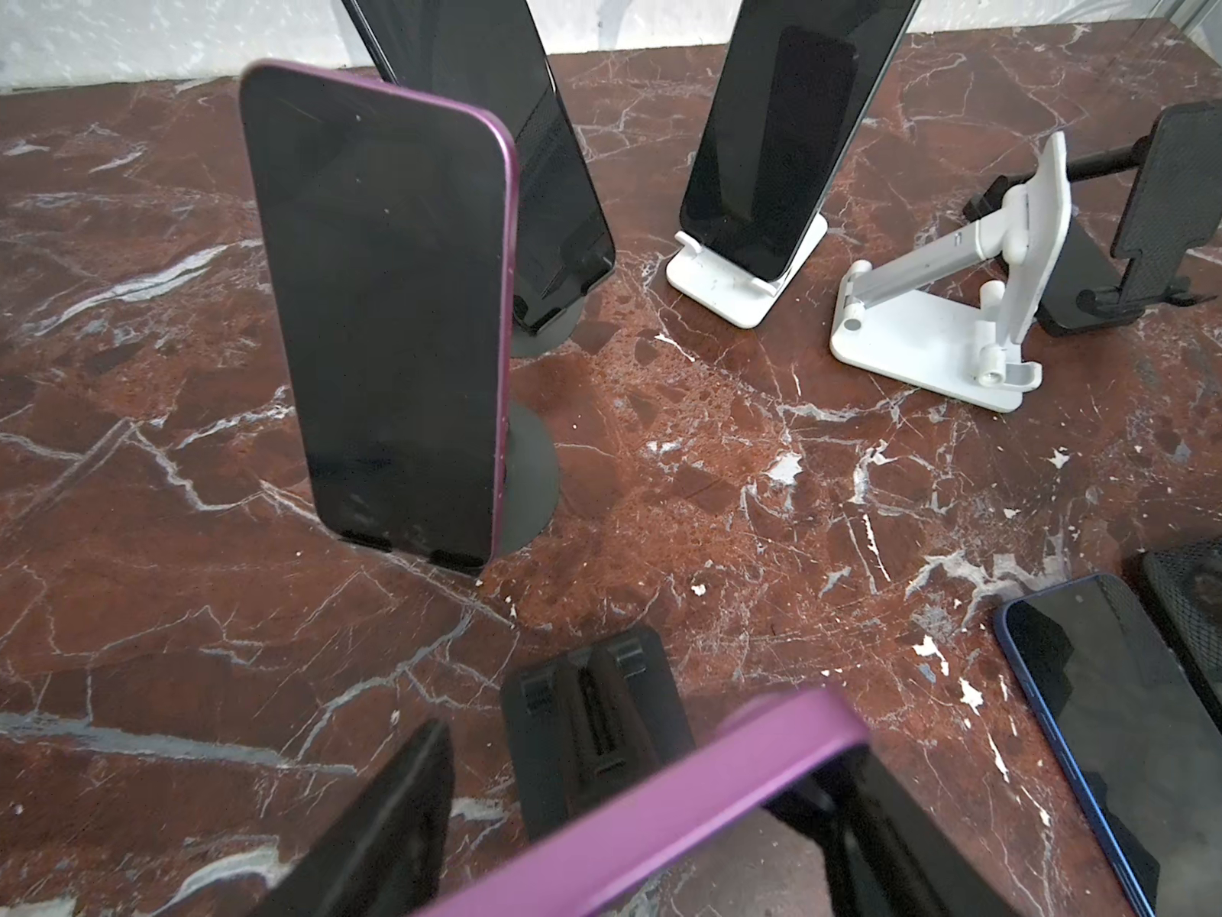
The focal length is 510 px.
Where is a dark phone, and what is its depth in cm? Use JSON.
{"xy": [806, 49], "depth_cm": 22.7}
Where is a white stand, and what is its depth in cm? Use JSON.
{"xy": [944, 345], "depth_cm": 30.4}
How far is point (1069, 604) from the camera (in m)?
0.240
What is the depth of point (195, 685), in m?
0.209
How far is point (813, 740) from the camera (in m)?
0.066
